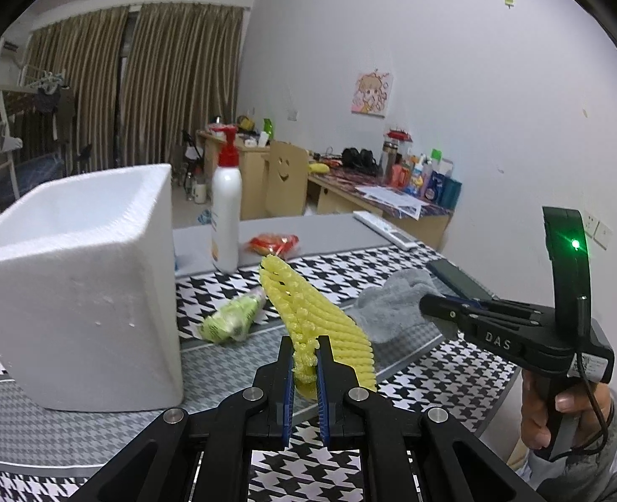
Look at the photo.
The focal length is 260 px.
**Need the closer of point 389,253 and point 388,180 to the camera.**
point 389,253

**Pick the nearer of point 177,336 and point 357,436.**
point 357,436

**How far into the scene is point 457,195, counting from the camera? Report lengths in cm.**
109.1 centimetres

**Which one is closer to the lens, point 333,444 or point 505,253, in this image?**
point 333,444

